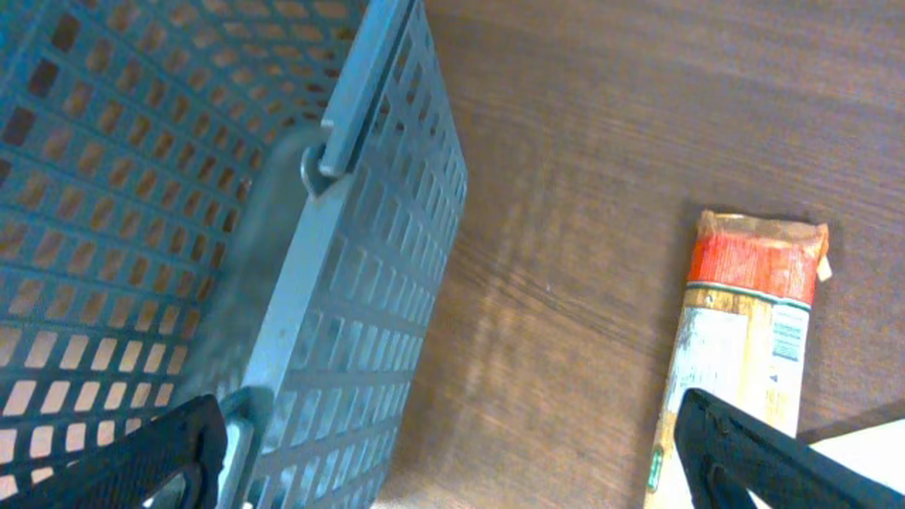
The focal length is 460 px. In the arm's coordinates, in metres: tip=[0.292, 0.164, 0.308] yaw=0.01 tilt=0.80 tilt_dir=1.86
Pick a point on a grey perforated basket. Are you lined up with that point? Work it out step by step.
Grey perforated basket: at (234, 164)
Where the gripper would land if lowered straight down: (556, 404)
Error right in the image ≈ -0.297 m
Error up in the image ≈ 0.226 m
Image right, in the arm's axes = (cos(yaw), sin(yaw)) = (cos(0.01), sin(0.01)) = (1.000, 0.010)
Image up, in the arm's axes = (-sin(yaw), cos(yaw)) = (-0.010, 1.000)
Move = error right × image right + error up × image up = -0.297 × (1.000, 0.010) + 0.226 × (-0.010, 1.000) = (-0.299, 0.223) m
New position = tip + move = (0.292, 0.164) + (-0.299, 0.223) = (-0.007, 0.387) m
Distance to move = √((-0.299)² + 0.223²) = 0.373 m
Lined up (within 0.02 m)? 0.373 ≥ 0.02, so no
